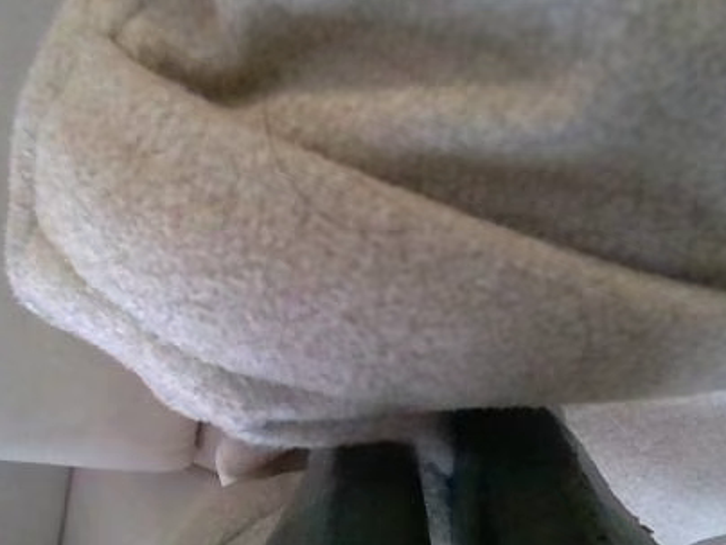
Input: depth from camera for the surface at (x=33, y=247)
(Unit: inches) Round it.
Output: 3 inches
